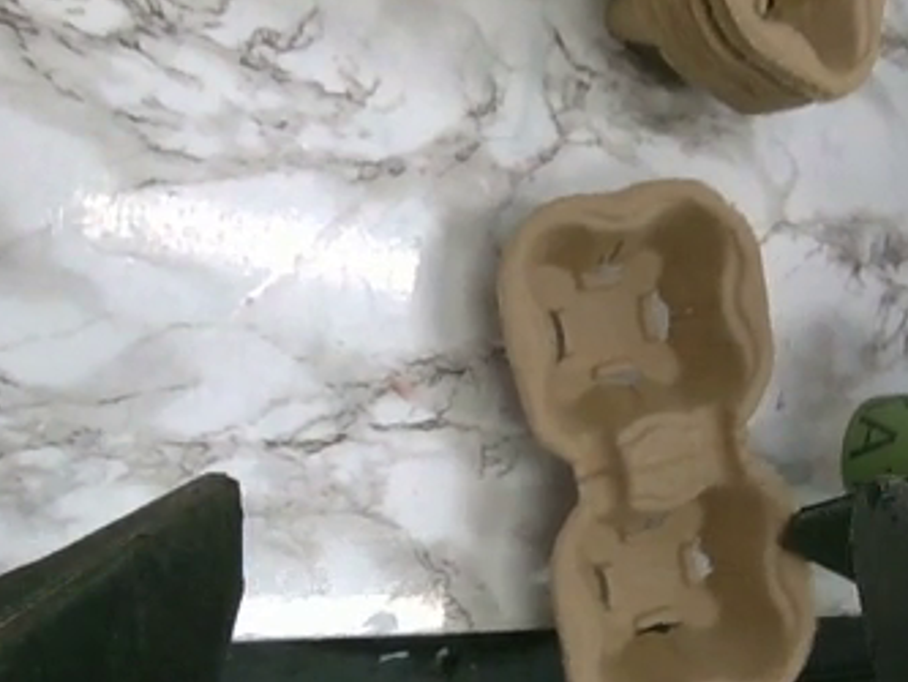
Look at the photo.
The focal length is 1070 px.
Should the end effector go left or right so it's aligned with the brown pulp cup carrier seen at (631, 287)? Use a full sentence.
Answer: The brown pulp cup carrier seen at (631, 287) lies to the gripper's right.
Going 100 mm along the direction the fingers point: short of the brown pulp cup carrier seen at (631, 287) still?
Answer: yes
